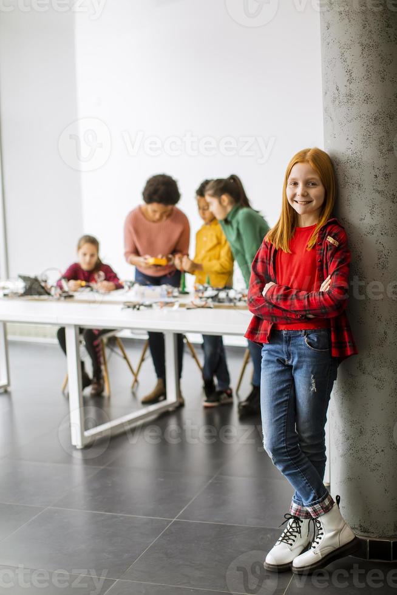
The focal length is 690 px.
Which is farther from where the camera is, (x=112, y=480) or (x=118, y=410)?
(x=118, y=410)

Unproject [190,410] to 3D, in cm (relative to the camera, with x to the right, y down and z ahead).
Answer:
(-5, 72, 443)

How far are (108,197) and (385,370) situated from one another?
4.59 metres

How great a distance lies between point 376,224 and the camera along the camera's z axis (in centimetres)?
235

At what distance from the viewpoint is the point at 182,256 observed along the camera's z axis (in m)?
4.36

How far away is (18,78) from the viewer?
6699 millimetres

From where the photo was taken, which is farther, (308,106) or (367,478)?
(308,106)

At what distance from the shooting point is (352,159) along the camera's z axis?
7.73 ft

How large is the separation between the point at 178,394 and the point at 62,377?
1.34 m

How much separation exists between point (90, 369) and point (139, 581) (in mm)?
3576

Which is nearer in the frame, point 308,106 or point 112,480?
point 112,480

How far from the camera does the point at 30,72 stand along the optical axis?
6.62 m

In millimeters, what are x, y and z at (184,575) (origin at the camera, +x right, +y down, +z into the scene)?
(-47, 963, 2408)

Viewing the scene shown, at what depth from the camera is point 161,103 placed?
6.22 m

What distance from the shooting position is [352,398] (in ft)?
8.05

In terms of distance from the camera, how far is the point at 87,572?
246cm

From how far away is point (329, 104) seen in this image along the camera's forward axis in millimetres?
2379

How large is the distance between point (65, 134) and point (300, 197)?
4676mm

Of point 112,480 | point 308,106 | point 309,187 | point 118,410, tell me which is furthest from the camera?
point 308,106

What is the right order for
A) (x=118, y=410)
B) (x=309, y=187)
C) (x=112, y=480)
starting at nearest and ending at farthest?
(x=309, y=187)
(x=112, y=480)
(x=118, y=410)

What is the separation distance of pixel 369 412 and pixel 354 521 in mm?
423

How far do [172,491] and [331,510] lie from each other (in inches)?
39.0

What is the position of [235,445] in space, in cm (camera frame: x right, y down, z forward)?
(20, 80, 376)
